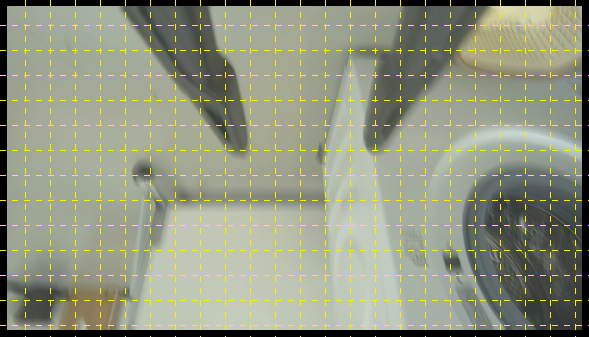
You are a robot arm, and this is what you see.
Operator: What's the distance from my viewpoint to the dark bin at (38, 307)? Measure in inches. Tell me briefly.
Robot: It's roughly 100.6 in from the lens.
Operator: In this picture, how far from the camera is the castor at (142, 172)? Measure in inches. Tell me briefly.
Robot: Somewhere near 39.5 in.
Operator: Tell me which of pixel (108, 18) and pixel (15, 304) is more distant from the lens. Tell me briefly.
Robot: Pixel (15, 304) is the farther one.
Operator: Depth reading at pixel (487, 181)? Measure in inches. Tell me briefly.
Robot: Looks like 19.4 in.
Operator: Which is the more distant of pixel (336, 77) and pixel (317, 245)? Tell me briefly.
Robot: Pixel (317, 245) is deeper.
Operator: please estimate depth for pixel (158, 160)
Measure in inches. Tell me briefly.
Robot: 39.3 in, roughly.
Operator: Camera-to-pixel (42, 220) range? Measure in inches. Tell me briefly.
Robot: Roughly 53.9 in.
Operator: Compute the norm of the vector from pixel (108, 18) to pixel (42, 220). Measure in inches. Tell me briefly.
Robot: Estimated: 48.4 in.
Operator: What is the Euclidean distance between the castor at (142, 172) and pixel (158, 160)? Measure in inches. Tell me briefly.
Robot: Best guess: 2.6 in.
